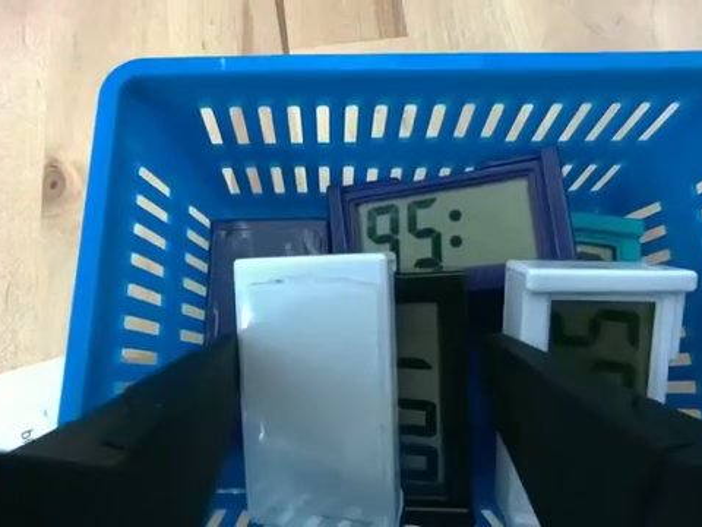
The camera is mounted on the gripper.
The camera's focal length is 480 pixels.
Sideways and up-down adjustment to point the claw at the blue tray at <127, 220> (cm)? Leave out the unit. Use signs: + is left and down.
=> [5, -3]
Q: lateral offset of the white paper slip at <10, 410> from the end effector's fingertips. I need it in cm. Leave out the unit. Count left as positive.
=> 9
How far to the side of the end effector does the white block at <318, 384> lie (cm)? Leave out the unit. Positive means left.
=> 1
so is the black display box at <436, 388> left of the tool tip or what
(yes/no)
=> no
